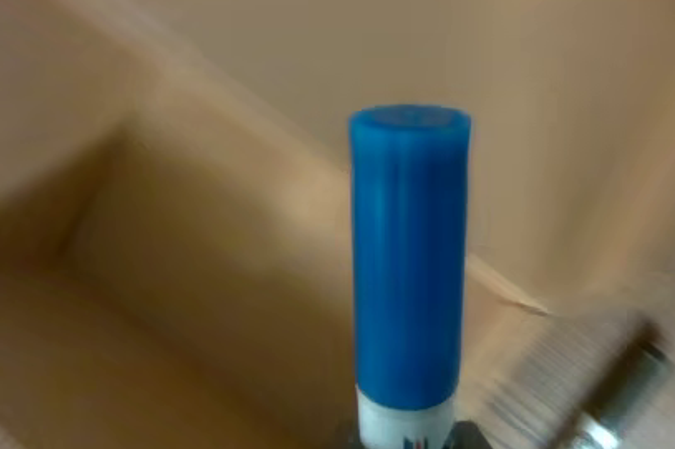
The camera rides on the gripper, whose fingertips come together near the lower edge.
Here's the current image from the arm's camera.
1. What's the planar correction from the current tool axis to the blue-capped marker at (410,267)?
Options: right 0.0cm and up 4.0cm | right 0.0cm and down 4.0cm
right 0.0cm and up 4.0cm
